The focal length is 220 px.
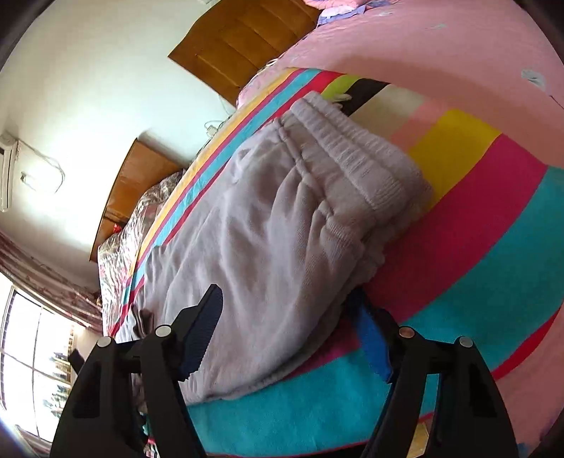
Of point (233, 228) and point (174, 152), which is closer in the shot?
point (233, 228)

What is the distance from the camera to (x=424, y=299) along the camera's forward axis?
0.294 ft

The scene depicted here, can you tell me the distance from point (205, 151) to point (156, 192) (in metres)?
1.213

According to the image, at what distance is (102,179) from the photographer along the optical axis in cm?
134.9

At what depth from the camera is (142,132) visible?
127.7 centimetres

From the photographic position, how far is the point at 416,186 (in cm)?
9.5

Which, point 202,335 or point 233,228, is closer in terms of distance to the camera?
point 202,335

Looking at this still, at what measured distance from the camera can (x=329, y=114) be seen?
0.159 m

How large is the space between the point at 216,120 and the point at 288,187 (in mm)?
1567

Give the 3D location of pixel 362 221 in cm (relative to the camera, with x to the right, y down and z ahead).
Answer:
(3.9, -0.4, 10.1)

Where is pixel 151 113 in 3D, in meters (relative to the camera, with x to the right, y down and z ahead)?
(-0.940, -0.838, 1.210)

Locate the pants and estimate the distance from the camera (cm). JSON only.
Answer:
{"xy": [269, 218], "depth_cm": 15.7}

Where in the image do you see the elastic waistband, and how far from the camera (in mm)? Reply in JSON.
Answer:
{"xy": [353, 151], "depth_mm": 124}

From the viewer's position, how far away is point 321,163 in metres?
0.135

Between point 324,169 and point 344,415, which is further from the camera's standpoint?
point 324,169

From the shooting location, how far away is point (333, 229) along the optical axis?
0.342 feet

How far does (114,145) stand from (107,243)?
897 mm

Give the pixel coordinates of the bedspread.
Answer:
[478,268]

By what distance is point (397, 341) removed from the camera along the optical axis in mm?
68

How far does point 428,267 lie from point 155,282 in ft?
1.312
